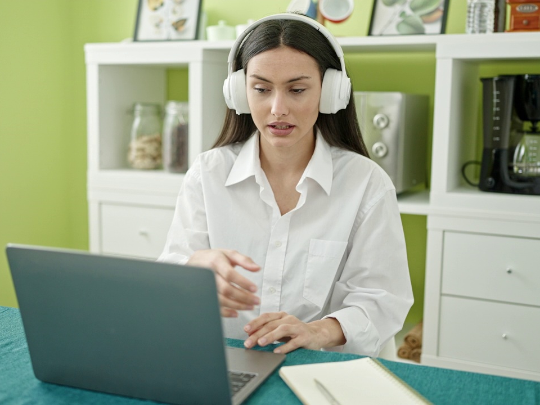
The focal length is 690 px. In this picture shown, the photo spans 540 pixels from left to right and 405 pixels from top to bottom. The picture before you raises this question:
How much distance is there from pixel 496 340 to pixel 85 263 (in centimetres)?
159

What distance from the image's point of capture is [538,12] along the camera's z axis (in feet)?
6.64

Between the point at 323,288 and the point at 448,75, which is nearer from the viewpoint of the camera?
the point at 323,288

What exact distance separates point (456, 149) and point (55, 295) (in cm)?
161

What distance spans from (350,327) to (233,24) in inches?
67.9

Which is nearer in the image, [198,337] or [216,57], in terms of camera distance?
[198,337]

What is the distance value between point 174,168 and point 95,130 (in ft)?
1.17

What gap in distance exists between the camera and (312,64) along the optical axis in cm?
145

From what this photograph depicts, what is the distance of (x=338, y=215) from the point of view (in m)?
1.48

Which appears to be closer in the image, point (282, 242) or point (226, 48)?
point (282, 242)

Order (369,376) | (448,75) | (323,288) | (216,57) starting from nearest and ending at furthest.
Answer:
(369,376) → (323,288) → (448,75) → (216,57)

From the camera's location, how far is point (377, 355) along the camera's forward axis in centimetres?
142

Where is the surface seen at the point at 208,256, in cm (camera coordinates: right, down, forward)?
(-10, 9, 111)

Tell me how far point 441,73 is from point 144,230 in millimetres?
1221

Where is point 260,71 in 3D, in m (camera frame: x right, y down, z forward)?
(-0.02, -0.27, 1.43)

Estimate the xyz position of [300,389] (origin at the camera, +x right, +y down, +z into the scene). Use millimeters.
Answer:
(41, 253, 931)

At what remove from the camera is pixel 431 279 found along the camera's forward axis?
7.06 ft

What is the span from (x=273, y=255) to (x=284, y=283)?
65 mm

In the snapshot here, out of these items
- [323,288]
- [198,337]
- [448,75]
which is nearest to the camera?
[198,337]

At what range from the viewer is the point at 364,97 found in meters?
2.23

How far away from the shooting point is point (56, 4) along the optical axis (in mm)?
2932

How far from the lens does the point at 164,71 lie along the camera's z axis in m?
2.93

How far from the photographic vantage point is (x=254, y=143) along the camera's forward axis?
1.59 m
